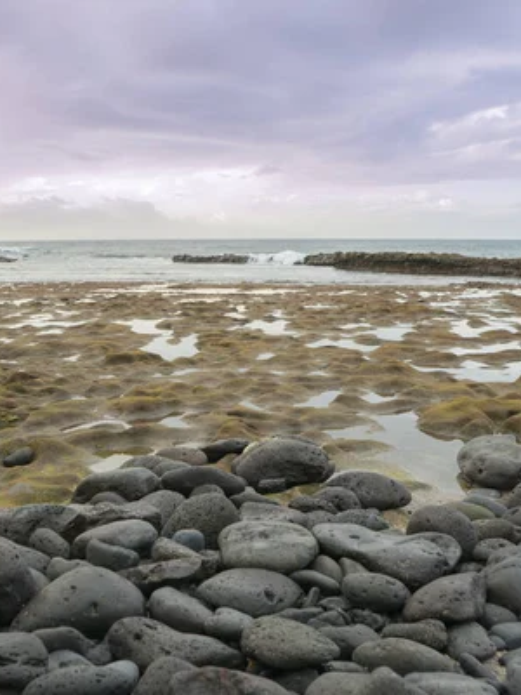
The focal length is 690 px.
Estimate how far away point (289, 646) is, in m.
2.740
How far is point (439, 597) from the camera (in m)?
3.156
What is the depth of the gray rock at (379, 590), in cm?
324.8
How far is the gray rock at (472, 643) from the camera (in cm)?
296.7
